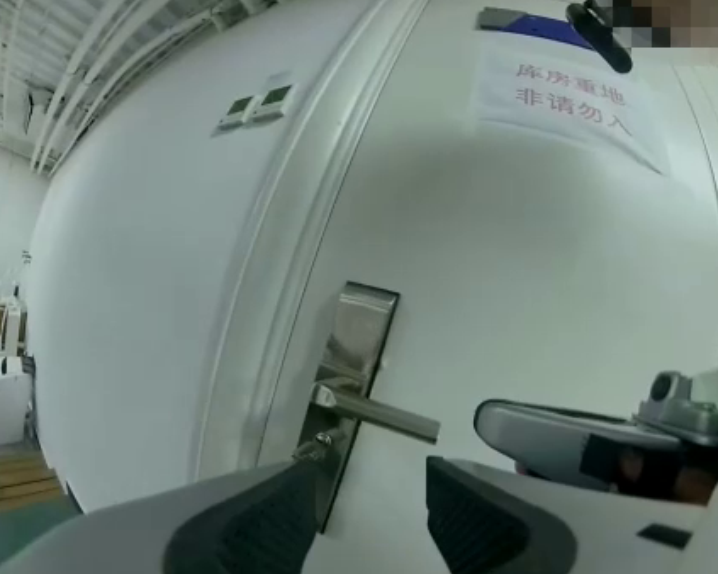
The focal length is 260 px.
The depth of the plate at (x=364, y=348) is 29 centimetres.
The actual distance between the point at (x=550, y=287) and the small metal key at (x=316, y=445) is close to 33 centimetres.
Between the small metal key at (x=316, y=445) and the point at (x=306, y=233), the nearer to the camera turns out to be the small metal key at (x=316, y=445).
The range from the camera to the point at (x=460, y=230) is 30 centimetres.
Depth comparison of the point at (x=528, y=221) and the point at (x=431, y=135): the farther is the point at (x=431, y=135).
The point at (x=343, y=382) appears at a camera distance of 28 centimetres.
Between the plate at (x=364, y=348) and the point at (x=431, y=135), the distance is 32 centimetres.
